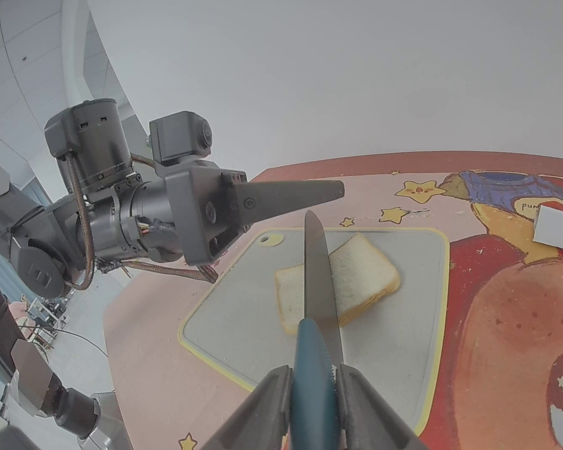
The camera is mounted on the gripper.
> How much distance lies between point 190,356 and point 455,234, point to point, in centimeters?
roughly 29.5 centimeters
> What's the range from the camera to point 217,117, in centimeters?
roughly 69.1 centimeters
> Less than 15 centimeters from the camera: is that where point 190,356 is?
nope
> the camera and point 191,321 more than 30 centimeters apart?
nope
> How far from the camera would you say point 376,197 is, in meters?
roughly 0.288 meters
